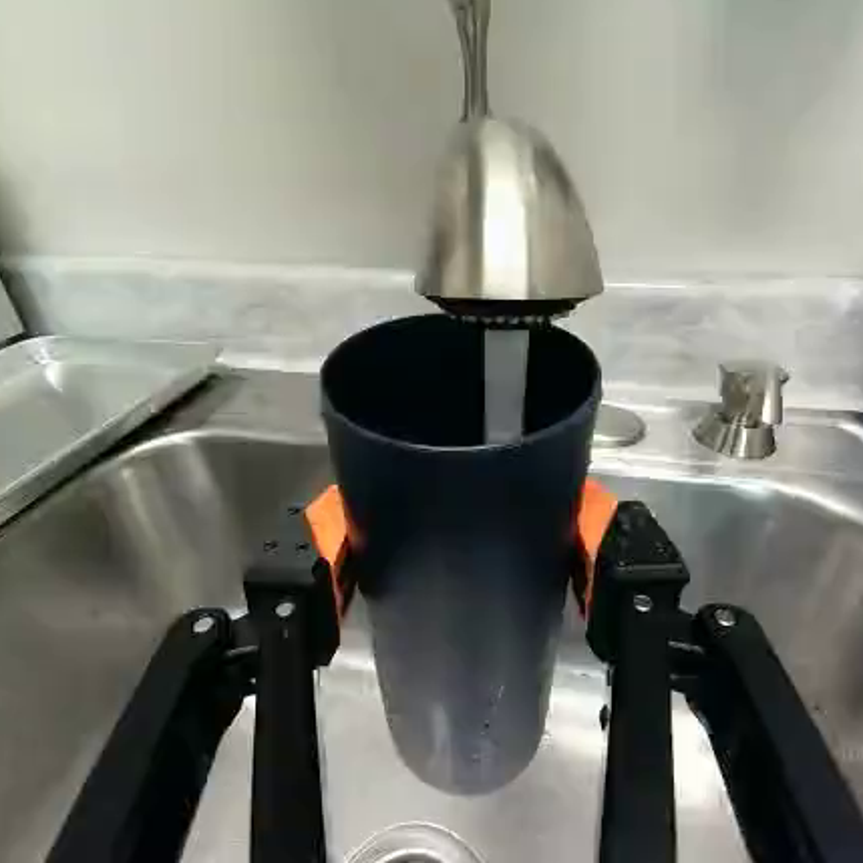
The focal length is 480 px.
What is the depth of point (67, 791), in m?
0.318
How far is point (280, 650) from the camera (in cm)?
11.2
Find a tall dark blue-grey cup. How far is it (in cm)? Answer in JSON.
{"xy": [465, 701], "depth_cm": 12.9}
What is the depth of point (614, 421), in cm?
37.0
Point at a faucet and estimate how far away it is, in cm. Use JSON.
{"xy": [737, 429], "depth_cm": 33.2}
